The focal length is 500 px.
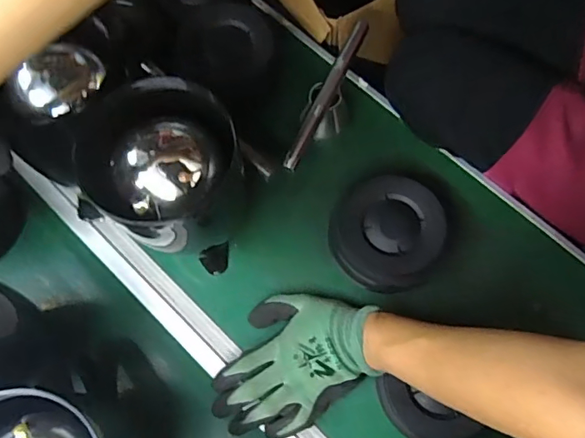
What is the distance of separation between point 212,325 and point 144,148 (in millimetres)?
212

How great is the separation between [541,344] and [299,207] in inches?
11.66

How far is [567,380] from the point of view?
0.31 meters

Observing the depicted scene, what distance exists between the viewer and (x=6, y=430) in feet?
1.23

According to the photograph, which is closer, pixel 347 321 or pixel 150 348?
pixel 347 321

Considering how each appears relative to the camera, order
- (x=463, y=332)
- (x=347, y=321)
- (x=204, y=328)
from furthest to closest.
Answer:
(x=204, y=328)
(x=347, y=321)
(x=463, y=332)

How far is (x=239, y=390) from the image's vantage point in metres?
0.49

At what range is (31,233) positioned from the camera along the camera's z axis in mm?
580

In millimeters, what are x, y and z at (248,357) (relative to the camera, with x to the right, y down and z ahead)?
(-43, 138, 496)

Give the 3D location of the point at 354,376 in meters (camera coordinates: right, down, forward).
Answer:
(0.061, 0.156, 0.495)

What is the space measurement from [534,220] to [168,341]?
1.454 ft

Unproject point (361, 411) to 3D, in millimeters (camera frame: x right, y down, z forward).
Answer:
(73, 203, 528)

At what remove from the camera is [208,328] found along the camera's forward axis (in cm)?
53.9

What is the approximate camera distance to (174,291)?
1.801ft

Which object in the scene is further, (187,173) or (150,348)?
(150,348)

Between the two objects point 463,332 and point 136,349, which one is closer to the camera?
point 463,332

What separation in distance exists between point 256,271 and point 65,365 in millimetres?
213

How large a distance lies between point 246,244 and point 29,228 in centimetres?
25.5

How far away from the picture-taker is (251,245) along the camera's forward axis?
565mm

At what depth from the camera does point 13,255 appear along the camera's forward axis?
1.878ft

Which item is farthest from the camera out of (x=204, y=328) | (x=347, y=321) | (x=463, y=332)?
(x=204, y=328)

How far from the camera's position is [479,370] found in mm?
350

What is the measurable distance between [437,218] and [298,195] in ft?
0.51
